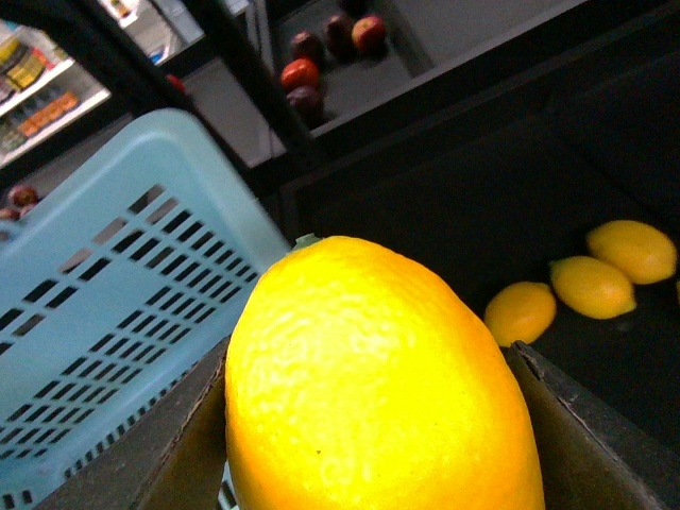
[request] Now determine: the spot at pixel (267, 73) or the spot at pixel (471, 333), which is farther from the camera?
1: the spot at pixel (471, 333)
2: the spot at pixel (267, 73)
[reply] 2
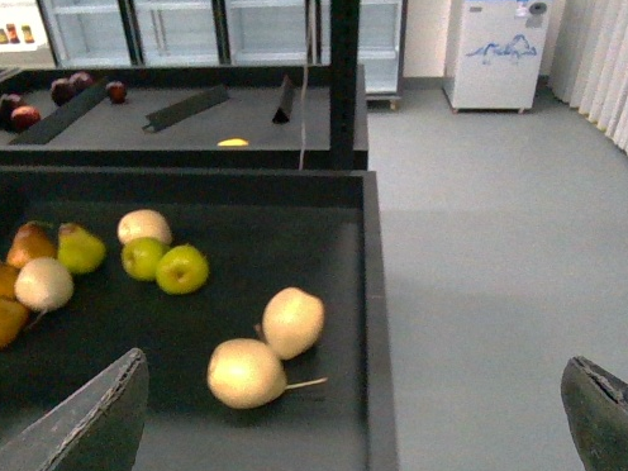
[request] Now determine: the spot at pixel (393, 458) or the spot at pixel (15, 441), which is farther from the camera?
1: the spot at pixel (393, 458)
2: the spot at pixel (15, 441)
[reply] 1
